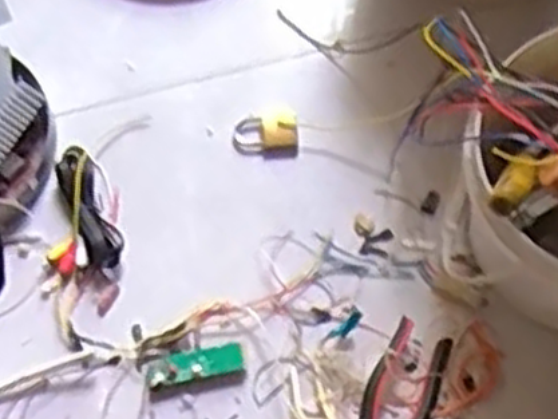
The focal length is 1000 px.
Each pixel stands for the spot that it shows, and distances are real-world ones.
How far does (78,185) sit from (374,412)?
334 millimetres

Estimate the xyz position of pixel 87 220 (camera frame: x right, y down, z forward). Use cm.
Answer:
(-16.8, 1.0, 88.8)

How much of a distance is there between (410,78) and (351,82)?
0.06 m

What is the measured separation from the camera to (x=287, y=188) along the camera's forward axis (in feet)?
2.99

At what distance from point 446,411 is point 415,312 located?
91 mm

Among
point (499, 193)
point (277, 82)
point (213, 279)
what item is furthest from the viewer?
point (277, 82)

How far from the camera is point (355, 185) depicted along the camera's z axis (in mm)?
910

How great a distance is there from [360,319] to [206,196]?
18.7cm

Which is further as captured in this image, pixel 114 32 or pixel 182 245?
pixel 114 32

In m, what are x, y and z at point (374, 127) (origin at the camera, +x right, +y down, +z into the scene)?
(0.089, -0.076, 0.930)

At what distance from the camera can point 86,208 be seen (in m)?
0.89

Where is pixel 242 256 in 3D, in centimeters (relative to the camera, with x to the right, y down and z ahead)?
(-3.2, 4.1, 88.1)

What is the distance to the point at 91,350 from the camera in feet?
2.78

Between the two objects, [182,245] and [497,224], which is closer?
[497,224]

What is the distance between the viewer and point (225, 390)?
834 mm

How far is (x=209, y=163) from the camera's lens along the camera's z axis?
3.035 feet

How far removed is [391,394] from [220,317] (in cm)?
16.0

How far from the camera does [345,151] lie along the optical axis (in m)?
0.93

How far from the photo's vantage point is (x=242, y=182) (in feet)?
3.02

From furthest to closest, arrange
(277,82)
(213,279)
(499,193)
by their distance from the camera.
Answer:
1. (277,82)
2. (213,279)
3. (499,193)

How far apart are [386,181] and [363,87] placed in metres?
0.10

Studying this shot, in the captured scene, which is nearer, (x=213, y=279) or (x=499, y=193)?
(x=499, y=193)

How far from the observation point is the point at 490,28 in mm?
999
